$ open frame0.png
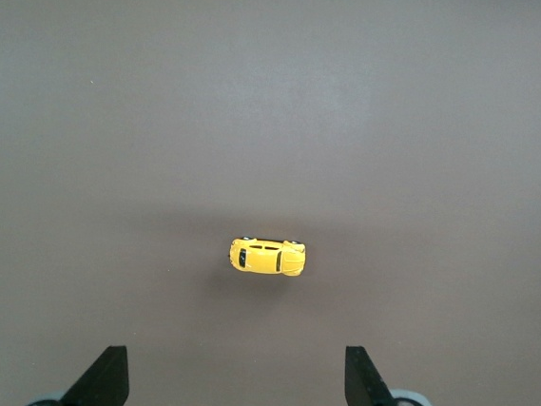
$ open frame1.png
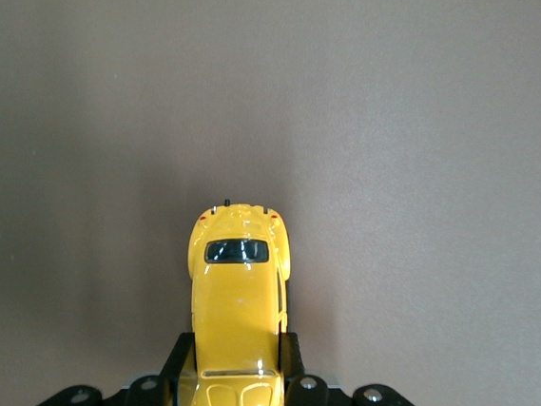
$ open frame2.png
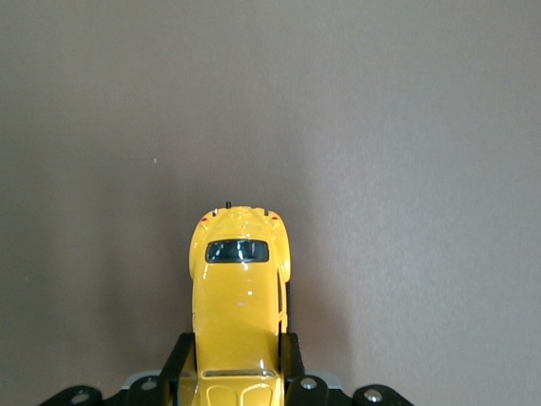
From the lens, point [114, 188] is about 19.0 centimetres away.
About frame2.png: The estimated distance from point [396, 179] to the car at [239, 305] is 9.7 centimetres.
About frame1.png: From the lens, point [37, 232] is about 18.7 centimetres away.
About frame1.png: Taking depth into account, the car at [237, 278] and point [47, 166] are 12.1 centimetres apart.
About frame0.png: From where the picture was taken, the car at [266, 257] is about 49.5 centimetres away.
